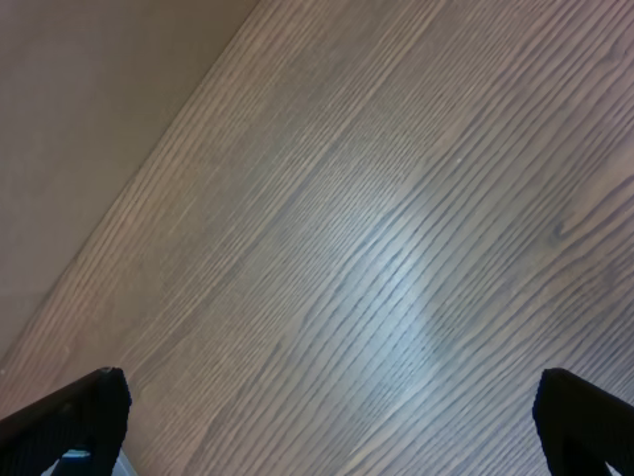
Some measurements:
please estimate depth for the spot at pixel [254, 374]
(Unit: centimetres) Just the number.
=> 43
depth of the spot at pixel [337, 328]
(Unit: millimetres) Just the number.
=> 408
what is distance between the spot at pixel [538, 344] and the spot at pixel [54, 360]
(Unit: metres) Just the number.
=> 0.53
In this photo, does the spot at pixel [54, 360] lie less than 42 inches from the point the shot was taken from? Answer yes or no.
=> yes
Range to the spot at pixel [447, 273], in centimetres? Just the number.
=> 38
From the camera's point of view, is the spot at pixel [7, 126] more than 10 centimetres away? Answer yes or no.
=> yes
